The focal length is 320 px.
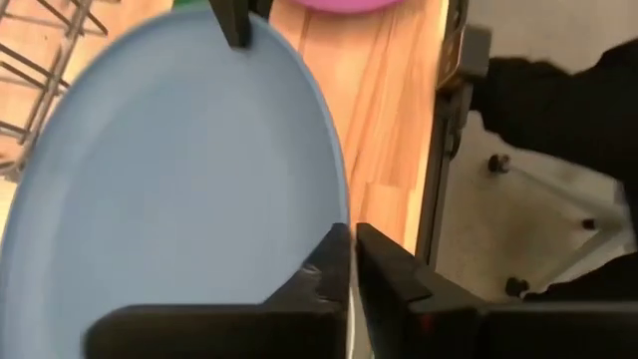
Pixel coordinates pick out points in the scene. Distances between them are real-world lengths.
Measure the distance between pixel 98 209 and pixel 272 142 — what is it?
0.119 meters

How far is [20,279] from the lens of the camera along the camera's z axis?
18.3 centimetres

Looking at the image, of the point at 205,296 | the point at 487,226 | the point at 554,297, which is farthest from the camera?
the point at 487,226

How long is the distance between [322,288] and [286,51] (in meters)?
0.109

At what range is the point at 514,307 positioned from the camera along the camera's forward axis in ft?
0.117

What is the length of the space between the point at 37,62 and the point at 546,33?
1.439 meters

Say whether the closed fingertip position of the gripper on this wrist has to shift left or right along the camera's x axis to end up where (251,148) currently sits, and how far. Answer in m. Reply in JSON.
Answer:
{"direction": "left", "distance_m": 0.042}

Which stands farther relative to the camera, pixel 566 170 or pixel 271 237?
pixel 566 170

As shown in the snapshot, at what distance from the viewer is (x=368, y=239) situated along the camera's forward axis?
89 millimetres

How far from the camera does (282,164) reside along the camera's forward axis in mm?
138

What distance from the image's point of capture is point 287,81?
0.138 meters

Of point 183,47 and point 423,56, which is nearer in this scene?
point 183,47

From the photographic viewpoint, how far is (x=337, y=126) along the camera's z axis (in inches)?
11.88

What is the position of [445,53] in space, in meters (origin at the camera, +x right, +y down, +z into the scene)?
(0.116, -0.121, 0.302)

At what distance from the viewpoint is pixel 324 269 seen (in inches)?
2.80

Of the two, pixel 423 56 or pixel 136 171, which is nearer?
pixel 136 171

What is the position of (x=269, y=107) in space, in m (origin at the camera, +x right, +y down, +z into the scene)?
(-0.023, -0.033, 0.143)

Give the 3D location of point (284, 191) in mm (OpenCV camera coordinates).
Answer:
(-16, 4, 136)

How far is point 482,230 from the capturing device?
1.029 meters

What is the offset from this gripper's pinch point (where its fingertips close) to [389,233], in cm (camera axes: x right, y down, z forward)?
(5.0, 2.6, 17.6)

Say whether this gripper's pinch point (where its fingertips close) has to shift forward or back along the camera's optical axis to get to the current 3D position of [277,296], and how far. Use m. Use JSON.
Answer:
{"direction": "back", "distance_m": 0.049}

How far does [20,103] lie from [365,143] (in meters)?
0.322

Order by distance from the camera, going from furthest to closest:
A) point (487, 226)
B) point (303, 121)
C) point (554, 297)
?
point (487, 226), point (554, 297), point (303, 121)

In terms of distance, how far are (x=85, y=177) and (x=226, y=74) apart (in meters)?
0.111

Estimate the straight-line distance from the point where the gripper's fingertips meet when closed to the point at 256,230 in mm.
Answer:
51

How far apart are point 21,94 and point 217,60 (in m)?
0.265

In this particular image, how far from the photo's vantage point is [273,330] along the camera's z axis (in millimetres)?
36
